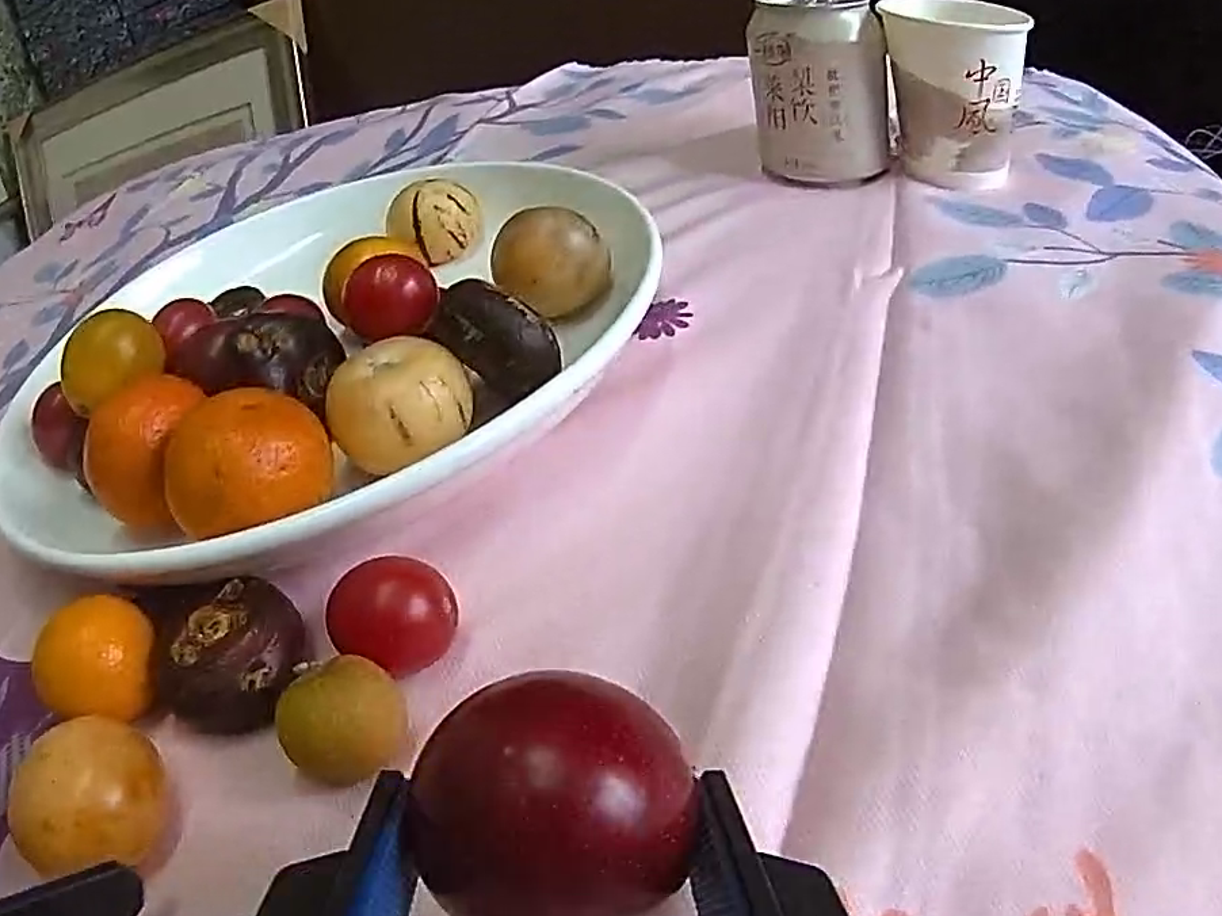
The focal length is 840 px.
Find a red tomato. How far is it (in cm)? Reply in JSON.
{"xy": [396, 610], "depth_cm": 18.2}
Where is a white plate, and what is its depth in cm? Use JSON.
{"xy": [275, 250], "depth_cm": 35.9}
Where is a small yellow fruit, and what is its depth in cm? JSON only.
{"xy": [343, 714], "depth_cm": 17.0}
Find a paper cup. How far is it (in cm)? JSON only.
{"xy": [953, 54], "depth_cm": 26.9}
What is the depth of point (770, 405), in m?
0.24
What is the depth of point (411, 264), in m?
0.23
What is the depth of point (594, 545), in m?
0.21
